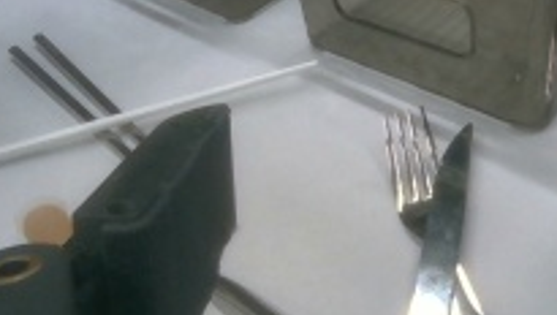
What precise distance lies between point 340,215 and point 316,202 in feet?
0.046

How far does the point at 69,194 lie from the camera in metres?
0.299

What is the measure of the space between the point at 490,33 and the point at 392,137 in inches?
2.65

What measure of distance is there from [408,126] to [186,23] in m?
0.185

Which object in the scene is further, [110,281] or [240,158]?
[240,158]

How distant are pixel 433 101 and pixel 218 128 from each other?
0.710 feet

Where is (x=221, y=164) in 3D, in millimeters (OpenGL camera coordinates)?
(-8, -1, -92)

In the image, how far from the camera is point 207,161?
0.086 m

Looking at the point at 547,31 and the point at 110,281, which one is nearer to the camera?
the point at 110,281

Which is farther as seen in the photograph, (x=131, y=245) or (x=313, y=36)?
(x=313, y=36)

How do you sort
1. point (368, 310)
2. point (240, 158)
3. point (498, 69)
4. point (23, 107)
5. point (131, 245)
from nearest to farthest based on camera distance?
point (131, 245) → point (368, 310) → point (498, 69) → point (240, 158) → point (23, 107)

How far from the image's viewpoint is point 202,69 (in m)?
0.354

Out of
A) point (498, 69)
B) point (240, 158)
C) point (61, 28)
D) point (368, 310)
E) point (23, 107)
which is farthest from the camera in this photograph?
point (61, 28)

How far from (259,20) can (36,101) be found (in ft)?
0.458

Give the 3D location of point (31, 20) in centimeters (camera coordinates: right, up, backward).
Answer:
(-17.4, 9.9, -44.2)

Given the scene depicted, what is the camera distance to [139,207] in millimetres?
70

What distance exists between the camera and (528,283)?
20.8 cm

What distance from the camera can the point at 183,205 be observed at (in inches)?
3.06

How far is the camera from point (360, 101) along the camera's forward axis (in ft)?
0.988

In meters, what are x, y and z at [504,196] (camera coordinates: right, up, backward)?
(0.094, -0.017, -0.237)

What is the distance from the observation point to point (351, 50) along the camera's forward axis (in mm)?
319

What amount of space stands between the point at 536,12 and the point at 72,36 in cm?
31.0

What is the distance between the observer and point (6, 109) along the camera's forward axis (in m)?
0.363
